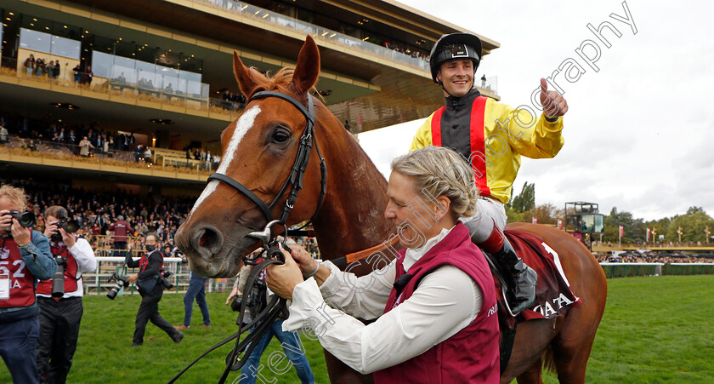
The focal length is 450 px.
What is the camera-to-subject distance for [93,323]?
8.05 metres

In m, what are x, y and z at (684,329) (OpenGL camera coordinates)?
(6.31, -2.65, -8.72)

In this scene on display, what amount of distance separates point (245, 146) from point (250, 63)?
22.6m

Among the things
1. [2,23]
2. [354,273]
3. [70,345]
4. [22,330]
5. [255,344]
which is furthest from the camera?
[2,23]

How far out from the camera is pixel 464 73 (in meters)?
2.51

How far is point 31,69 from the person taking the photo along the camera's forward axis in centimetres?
1795

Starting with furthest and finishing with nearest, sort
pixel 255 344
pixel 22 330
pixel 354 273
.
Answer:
pixel 22 330
pixel 354 273
pixel 255 344

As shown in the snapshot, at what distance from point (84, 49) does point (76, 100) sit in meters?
2.44

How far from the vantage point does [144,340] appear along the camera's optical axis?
7219mm

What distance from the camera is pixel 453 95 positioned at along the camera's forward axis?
8.36 feet

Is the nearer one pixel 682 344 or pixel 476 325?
pixel 476 325

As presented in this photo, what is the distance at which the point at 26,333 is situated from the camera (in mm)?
3600

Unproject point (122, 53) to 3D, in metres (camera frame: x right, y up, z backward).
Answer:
(-10.74, 6.36, -20.78)

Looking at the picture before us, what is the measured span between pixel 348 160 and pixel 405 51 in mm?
28975

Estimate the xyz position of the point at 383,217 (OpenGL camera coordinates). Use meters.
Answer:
(0.13, -0.13, -2.24)

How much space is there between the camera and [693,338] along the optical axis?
791 cm

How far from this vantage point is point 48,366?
4.75 meters

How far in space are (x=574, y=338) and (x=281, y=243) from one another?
197cm

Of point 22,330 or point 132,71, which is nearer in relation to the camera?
point 22,330

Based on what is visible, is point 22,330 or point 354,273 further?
point 22,330

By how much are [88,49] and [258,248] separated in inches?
891

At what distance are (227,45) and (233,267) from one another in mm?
22549

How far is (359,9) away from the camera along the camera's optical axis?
27.4 meters
